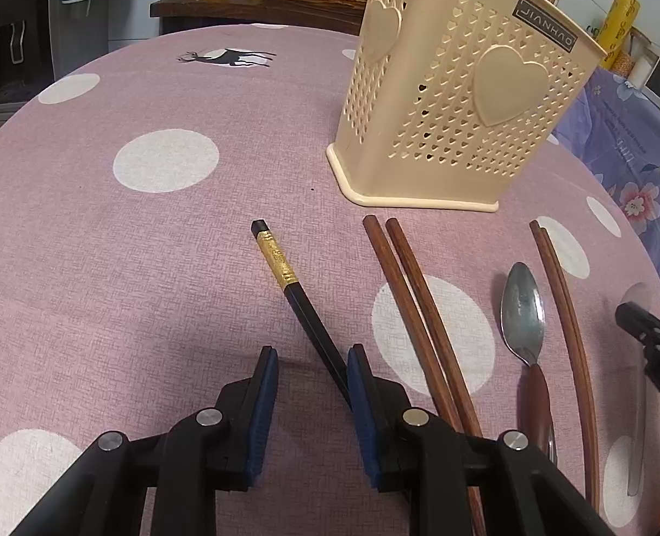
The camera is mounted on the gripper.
Identify the one closer to the camera: pixel column 140, row 98 or pixel column 228, row 228. Pixel column 228, row 228.
Would pixel column 390, row 226 be farther from the viewpoint than pixel column 297, row 79? True or false? False.
As seen in the photo, which lies farther from the camera: pixel column 570, row 424 or pixel column 100, row 362? Pixel column 570, row 424.
does pixel column 307, row 311 exceed 8 centimetres in distance from the camera
True or false? True.
how far away is pixel column 297, row 79 from pixel column 570, row 424
In cm, please. Round it. Spell it out. Thirty-six centimetres.
